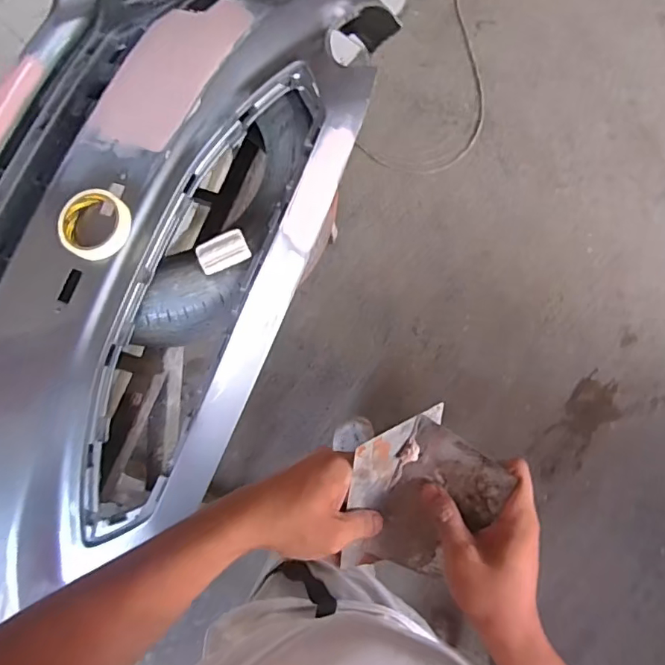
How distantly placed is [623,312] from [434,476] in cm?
141.3

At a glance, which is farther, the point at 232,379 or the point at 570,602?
the point at 570,602

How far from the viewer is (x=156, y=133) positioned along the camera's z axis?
31.29 inches

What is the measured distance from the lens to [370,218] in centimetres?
177.5

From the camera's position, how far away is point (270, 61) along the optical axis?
0.808 metres

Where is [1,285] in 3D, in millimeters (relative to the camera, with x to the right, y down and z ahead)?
(-484, -69, 747)

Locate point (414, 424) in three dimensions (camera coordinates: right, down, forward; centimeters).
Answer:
(6.8, 7.7, 42.9)

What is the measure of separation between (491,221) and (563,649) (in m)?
1.227

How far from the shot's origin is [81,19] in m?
0.909

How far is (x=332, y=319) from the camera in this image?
1.657 m

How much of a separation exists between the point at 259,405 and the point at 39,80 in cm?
97.8

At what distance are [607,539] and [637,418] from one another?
0.345m

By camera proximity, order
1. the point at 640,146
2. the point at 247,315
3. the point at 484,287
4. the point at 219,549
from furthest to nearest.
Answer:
the point at 640,146
the point at 484,287
the point at 247,315
the point at 219,549

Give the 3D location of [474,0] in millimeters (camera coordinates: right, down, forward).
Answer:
(584, -1366, 2106)

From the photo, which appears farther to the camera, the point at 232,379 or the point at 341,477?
the point at 232,379

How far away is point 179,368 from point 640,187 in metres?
1.632

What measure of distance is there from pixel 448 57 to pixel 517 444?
151.2 centimetres

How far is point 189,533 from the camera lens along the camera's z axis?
14.61 inches

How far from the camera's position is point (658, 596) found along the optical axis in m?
1.287

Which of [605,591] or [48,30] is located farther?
[605,591]

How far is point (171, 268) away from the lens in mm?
751

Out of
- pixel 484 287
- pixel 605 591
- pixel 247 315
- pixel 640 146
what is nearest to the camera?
pixel 247 315

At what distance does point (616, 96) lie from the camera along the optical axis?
73.20 inches
